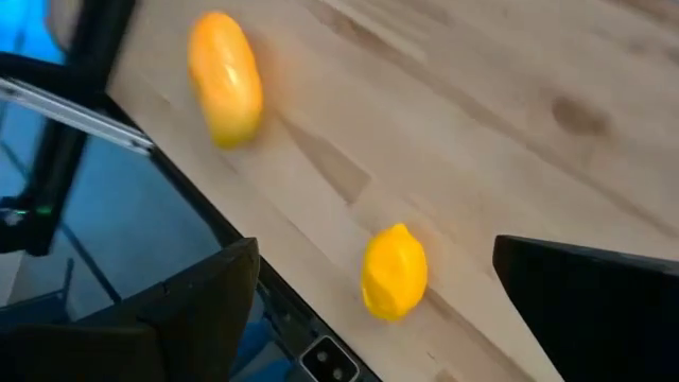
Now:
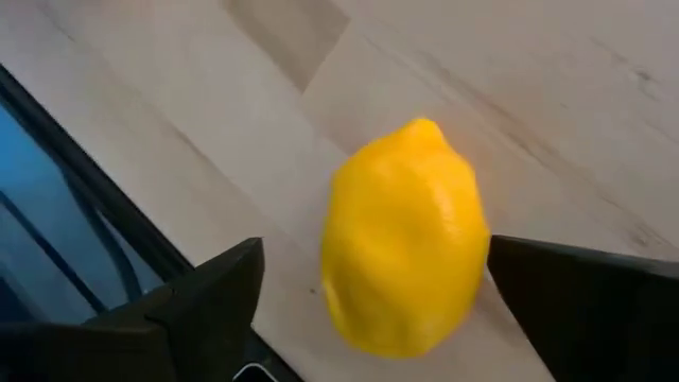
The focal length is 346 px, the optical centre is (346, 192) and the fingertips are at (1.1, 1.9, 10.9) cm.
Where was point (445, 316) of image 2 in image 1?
[411, 299]
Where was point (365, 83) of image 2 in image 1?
[378, 205]
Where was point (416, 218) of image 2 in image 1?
[398, 263]
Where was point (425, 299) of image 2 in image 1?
[402, 292]
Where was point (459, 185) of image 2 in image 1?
[412, 251]
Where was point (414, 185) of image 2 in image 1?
[394, 251]
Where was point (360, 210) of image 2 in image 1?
[377, 260]
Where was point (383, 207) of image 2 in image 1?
[386, 259]
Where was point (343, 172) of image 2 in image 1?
[370, 243]
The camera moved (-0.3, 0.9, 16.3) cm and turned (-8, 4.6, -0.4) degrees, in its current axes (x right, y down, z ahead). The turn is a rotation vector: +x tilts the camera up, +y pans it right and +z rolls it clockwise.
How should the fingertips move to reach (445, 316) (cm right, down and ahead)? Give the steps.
Match in image 1: (411, 299)
Lens distortion: small
Without the rotation = (411, 299) rotated by (8, -4.6, 0.4) degrees = (380, 247)
Disparity in y = 247 - 316 = -69 px
Pixels from centre = 247 - 192 = 55 px
Depth = (focal length * move down - pixels from centre * move ahead) / disparity = (346 * 0.9 - 55 * 16.3) / (-69) = (311.4 - 896.5) / (-69) = -585.1 / (-69) = 8.5 cm
Right of the camera = (x - centre x) * depth / focal length = (445 - 346) * 8.5 / 346 = 2.4 cm
Down from the camera = (y - centre y) * depth / focal length = (316 - 192) * 8.5 / 346 = 3.0 cm
From the fingertips = (right, down, depth) - fingertips = (2.4, 3.0, 8.5) - (1.1, 1.9, 10.9) = (1.3, 1.1, -2.4) cm
Between the fingers? maybe
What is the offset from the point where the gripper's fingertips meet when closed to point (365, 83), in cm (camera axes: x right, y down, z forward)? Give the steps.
Match in image 1: (378, 205)
Lens distortion: small
Without the rotation = (378, 205) rotated by (8, -4.6, 0.4) degrees = (350, 157)
Disparity in y = 157 - 83 = 74 px
Pixels from centre = 157 - 192 = -35 px
Depth = (focal length * move down - pixels from centre * move ahead) / disparity = (346 * 0.9 - (-35) * 16.3) / 74 = (311.4 - (-570.5)) / 74 = 881.9 / 74 = 11.9 cm
Right of the camera = (x - centre x) * depth / focal length = (365 - 346) * 11.9 / 346 = 0.7 cm
Down from the camera = (y - centre y) * depth / focal length = (83 - 192) * 11.9 / 346 = -3.7 cm
From the fingertips = (right, down, depth) - fingertips = (0.7, -3.7, 11.9) - (1.1, 1.9, 10.9) = (-0.4, -5.6, 1.0) cm
Between the fingers? no
